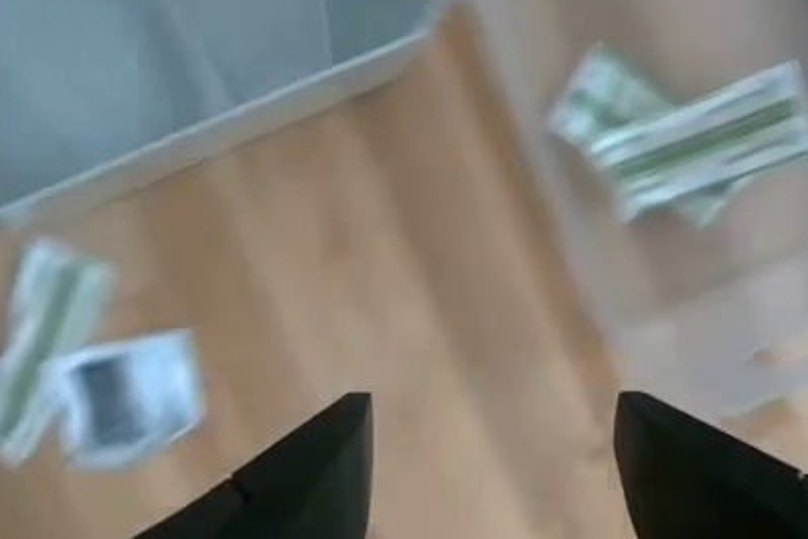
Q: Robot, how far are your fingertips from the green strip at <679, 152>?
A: 7.0 in
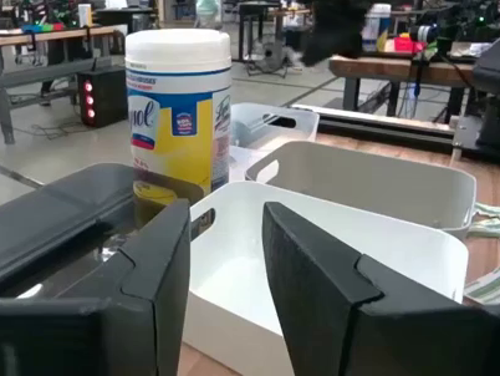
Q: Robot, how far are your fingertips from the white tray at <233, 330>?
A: 7.1 in
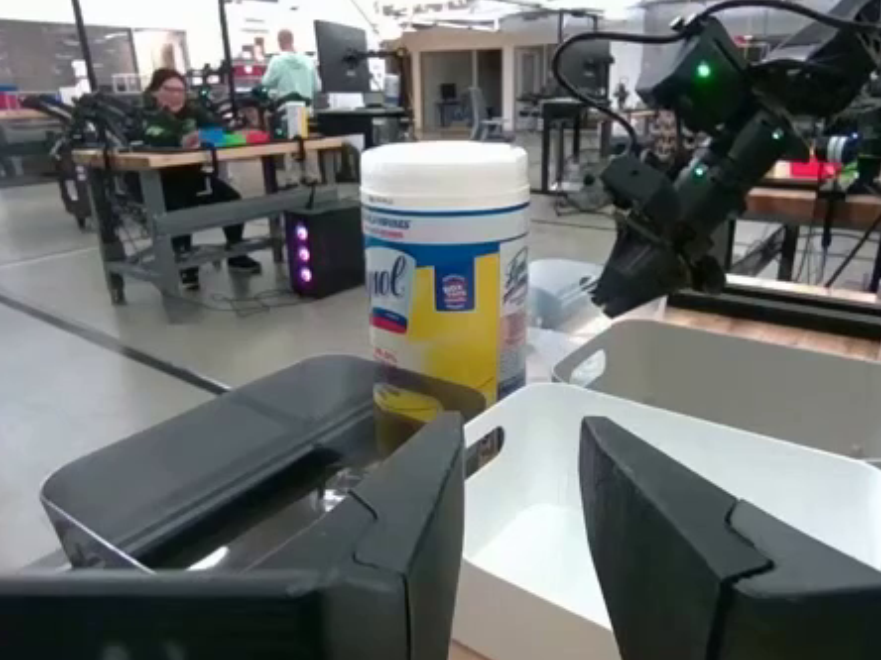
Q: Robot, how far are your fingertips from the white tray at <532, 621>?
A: 7.1 in
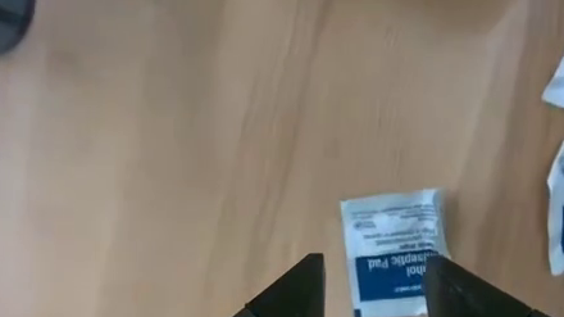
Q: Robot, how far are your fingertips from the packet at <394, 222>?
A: 2.2 in
